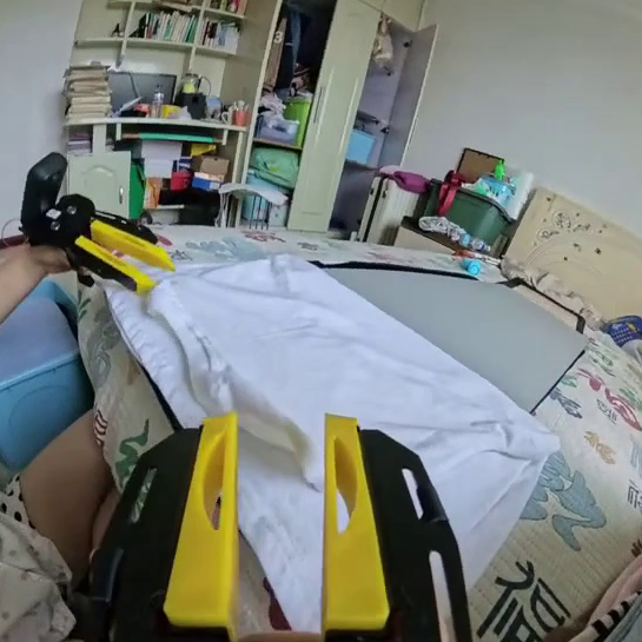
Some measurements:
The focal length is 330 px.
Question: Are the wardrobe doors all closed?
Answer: No, there are open doors.

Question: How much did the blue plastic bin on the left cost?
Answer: Can't tell from the photo.

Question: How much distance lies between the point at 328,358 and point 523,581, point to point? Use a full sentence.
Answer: From the point at 328,358 to point 523,581 it is 28.9 cm.

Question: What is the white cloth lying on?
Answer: The white cloth is lying partly on a flat grey board on the bed.

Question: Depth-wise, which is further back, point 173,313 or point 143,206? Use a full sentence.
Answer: Between point 143,206 and point 173,313, the one that lies farther from the camera is point 143,206.

